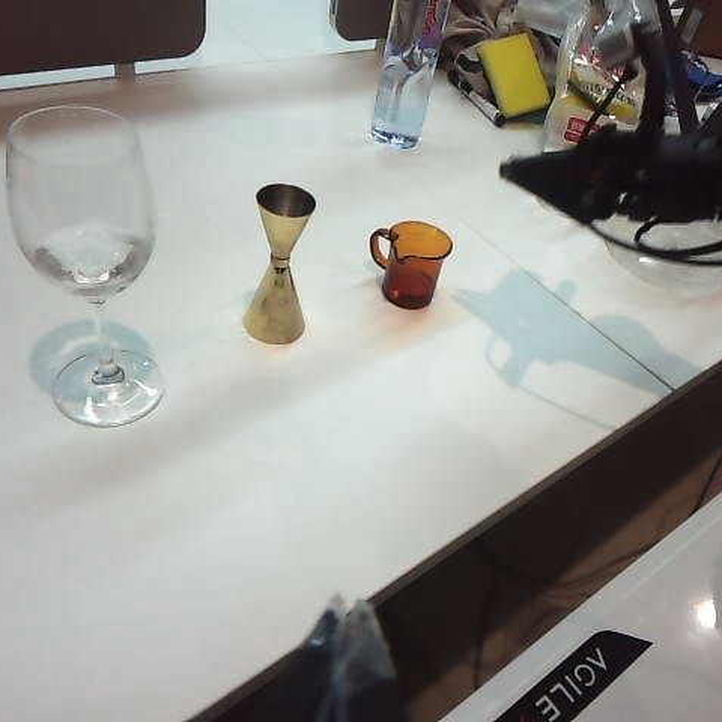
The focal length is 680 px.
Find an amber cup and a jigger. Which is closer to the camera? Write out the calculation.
Amber cup: at (420, 247), depth ≈ 62.8 cm
Jigger: at (273, 316), depth ≈ 56.0 cm
Comparison: 56.0 < 62.8
Closer: jigger
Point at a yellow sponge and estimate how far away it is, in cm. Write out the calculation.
Pixel: (510, 63)
Edge pixels: (501, 40), (528, 111)
Span in the image = √((528 − 501)² + (111 − 40)²) = 76 px
True span ≈ 10.2 cm
Distance = focal length × true span ÷ span in the image = 680 × 10.2 ÷ 76 = 91.3 cm
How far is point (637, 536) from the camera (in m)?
1.25
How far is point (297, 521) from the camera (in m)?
0.46
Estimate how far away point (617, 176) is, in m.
0.47
